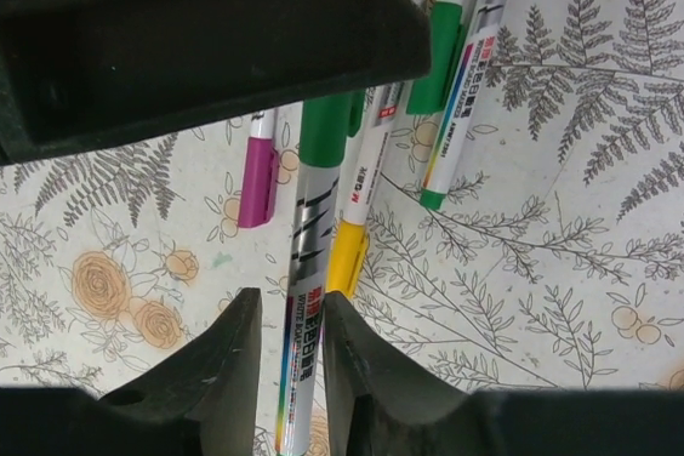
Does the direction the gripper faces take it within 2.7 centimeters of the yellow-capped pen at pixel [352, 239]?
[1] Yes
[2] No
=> [2] No
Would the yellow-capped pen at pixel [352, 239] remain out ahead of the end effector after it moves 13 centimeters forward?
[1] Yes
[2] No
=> [2] No
